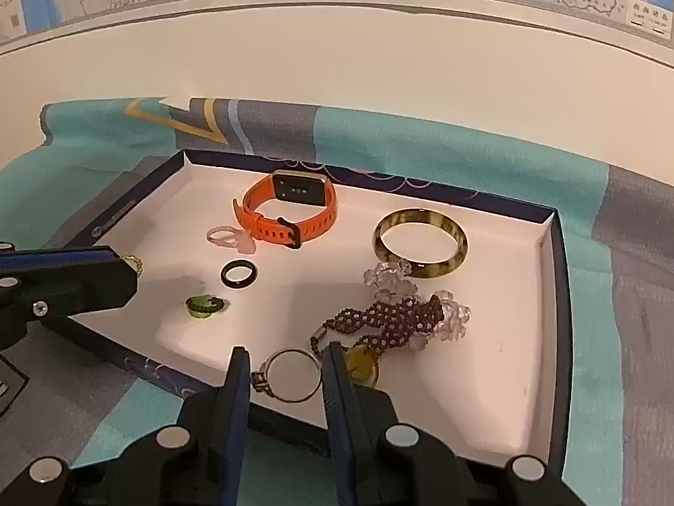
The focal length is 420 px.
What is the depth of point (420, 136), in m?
0.316
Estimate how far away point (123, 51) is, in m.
0.425
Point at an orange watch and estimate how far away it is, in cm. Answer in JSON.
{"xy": [289, 186], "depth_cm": 30.5}
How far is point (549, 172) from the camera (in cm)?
27.3
